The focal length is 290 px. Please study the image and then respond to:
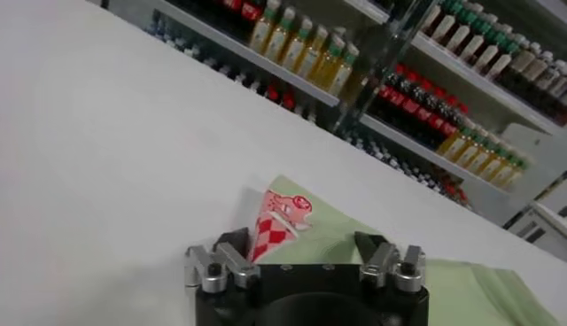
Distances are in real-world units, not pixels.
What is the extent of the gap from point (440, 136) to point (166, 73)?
4.154 ft

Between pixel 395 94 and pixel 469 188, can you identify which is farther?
pixel 469 188

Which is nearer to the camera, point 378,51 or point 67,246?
point 67,246

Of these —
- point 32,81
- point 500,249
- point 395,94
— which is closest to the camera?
point 32,81

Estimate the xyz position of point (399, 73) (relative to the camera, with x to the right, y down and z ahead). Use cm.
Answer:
(47.4, -38.8, 119.4)

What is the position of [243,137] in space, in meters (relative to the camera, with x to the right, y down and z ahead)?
(-0.050, -0.037, 0.359)

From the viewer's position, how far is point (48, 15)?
35.6cm

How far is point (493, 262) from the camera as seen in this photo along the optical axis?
0.445m

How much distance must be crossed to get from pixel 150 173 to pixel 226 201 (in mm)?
66

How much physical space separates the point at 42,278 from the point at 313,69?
1167 mm

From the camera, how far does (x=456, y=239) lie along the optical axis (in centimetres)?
44.6

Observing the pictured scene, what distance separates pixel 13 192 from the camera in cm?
16.8

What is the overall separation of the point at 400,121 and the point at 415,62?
14.59 inches

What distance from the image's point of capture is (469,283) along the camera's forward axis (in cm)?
35.3

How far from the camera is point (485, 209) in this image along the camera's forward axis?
61.23 inches

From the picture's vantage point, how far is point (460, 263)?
1.257 feet

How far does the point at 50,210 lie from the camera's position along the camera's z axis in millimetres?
170

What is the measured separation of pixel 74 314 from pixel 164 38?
1262 mm

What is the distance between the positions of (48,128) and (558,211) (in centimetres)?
310.0

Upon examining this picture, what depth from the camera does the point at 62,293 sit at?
0.465 feet

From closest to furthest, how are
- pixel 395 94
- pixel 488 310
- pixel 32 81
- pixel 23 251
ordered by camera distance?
pixel 23 251 < pixel 32 81 < pixel 488 310 < pixel 395 94

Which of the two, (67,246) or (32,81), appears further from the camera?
(32,81)

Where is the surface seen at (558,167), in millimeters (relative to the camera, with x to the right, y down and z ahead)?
(1206, 0, 1271)
